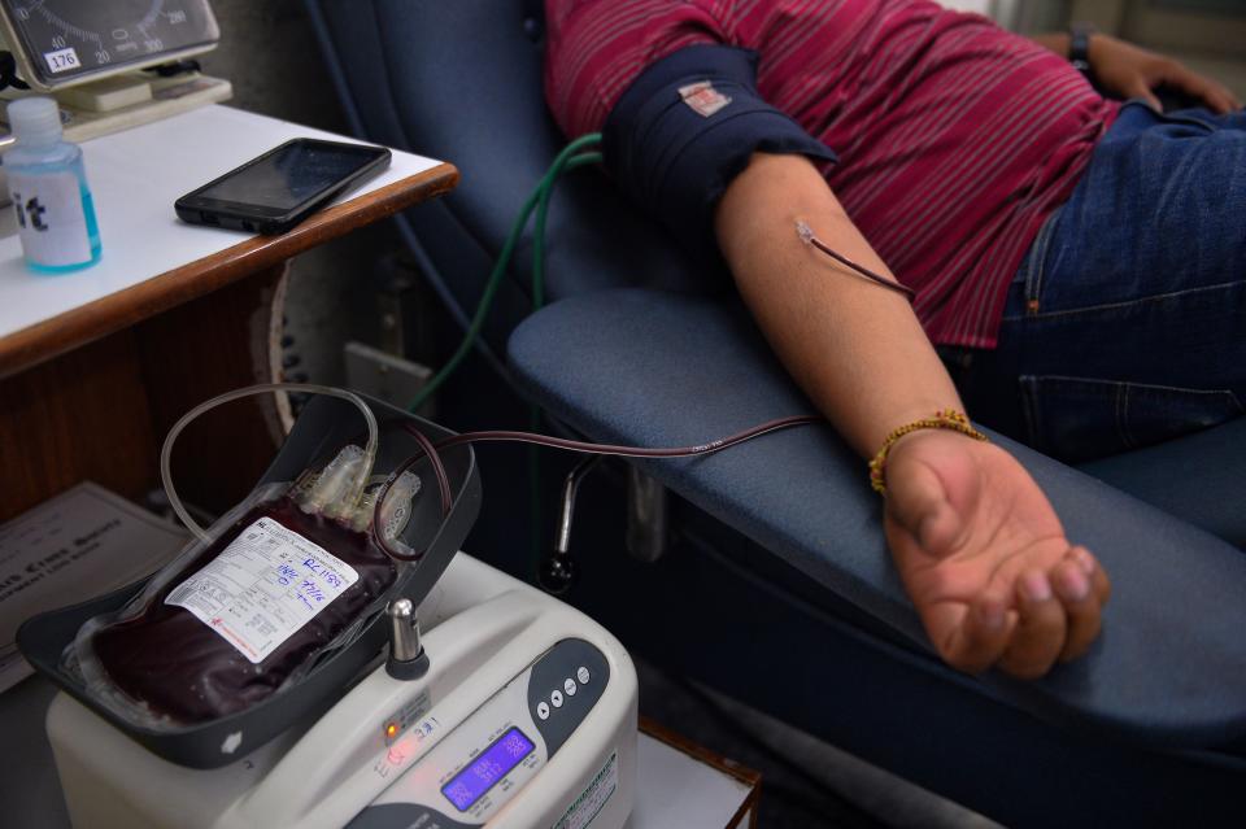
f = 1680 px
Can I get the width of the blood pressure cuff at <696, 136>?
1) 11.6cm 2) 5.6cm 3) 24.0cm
1) 11.6cm
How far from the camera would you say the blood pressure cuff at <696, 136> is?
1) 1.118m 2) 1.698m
1) 1.118m
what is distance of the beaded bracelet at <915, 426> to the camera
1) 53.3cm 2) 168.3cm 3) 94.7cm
3) 94.7cm
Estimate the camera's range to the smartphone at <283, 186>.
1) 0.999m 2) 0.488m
1) 0.999m
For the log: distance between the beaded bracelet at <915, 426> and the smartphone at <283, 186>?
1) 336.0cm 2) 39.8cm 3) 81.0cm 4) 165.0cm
2) 39.8cm
